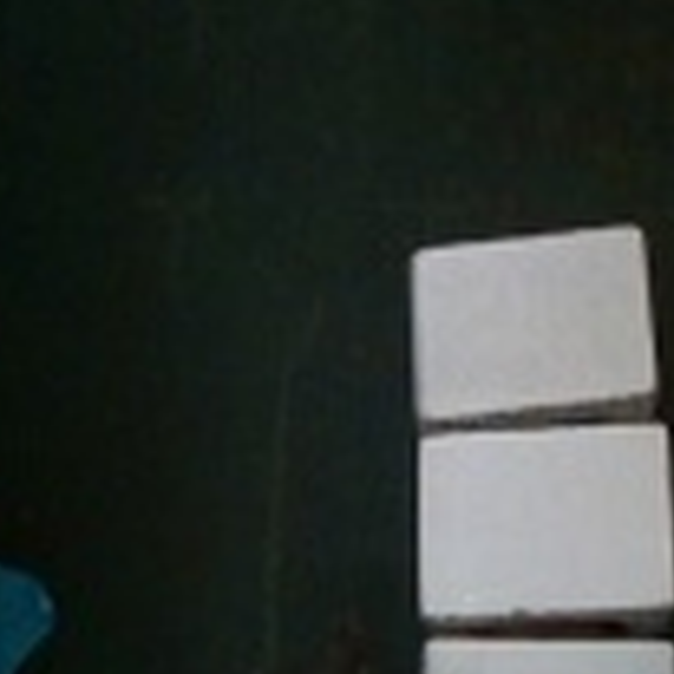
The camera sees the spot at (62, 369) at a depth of 20.7 cm.
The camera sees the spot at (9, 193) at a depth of 21.9 cm.
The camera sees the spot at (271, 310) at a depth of 20.2 cm.
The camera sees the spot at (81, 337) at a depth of 20.8 cm.
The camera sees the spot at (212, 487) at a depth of 19.5 cm.
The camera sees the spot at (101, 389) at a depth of 20.4 cm.
